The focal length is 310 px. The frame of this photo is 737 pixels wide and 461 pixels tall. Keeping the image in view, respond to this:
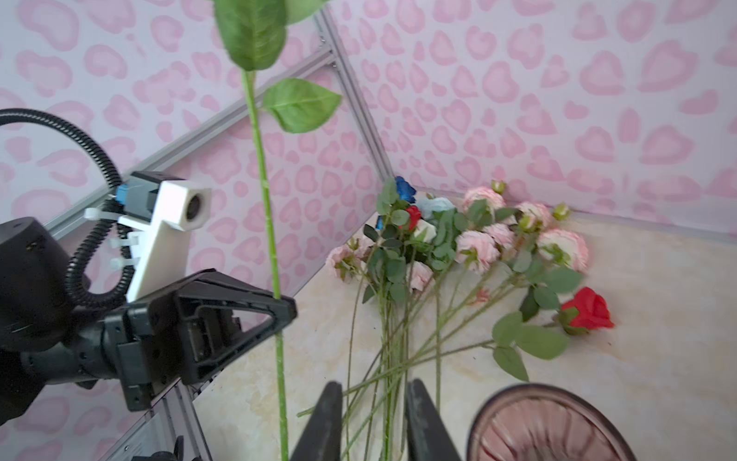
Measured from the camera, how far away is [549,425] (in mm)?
221

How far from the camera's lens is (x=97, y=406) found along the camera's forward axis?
63.4 centimetres

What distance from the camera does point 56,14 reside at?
0.49 m

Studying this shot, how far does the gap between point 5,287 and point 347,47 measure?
2.484 ft

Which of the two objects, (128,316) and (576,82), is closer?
(128,316)

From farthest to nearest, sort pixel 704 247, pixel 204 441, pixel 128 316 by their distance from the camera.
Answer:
pixel 204 441, pixel 704 247, pixel 128 316

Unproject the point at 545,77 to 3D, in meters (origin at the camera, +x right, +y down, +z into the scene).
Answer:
(0.294, -0.239, 0.505)

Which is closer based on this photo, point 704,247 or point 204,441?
point 704,247

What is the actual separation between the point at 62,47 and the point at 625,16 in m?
0.84

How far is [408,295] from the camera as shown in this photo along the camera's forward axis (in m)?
0.59

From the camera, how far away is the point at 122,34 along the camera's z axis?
542 mm

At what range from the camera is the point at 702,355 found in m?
0.37

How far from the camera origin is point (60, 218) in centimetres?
52.1

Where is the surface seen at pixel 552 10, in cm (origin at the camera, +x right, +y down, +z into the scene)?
(27.0, -30.3, 44.4)

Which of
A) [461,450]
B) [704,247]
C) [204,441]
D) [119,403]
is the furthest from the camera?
[119,403]

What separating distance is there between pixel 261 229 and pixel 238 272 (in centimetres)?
11.0

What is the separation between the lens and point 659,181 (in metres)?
0.48

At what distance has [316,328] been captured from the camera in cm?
66.2

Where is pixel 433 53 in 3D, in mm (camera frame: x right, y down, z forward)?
(132, -337, 620)

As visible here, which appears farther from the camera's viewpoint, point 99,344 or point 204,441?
point 204,441

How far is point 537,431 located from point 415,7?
2.118 feet

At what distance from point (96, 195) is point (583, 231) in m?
0.86

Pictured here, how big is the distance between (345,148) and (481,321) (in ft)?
1.87
